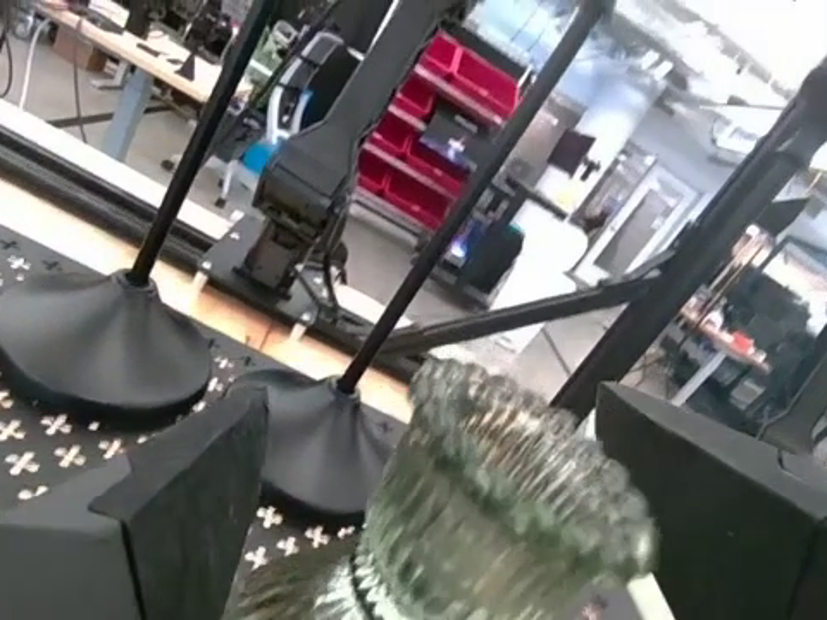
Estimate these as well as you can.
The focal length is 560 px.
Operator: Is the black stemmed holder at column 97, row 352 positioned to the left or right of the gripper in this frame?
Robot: Left
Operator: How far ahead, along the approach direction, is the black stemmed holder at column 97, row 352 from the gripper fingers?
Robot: Approx. 0.056 metres
